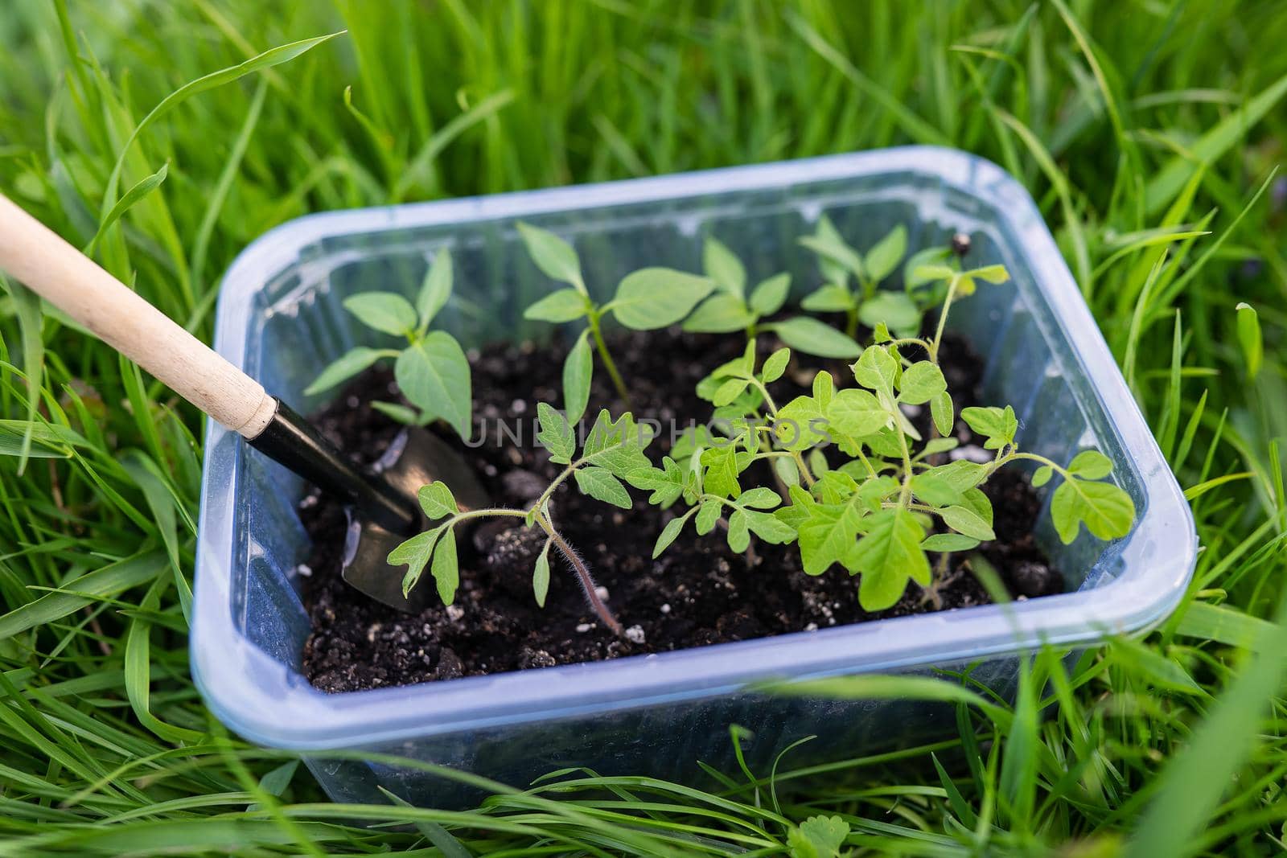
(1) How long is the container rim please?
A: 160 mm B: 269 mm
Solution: A
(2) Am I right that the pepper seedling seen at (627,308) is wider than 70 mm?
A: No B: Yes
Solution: A
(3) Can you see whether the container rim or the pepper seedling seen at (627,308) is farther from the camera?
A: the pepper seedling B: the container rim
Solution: A
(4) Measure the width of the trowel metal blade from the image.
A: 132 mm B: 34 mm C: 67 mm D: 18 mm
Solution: B
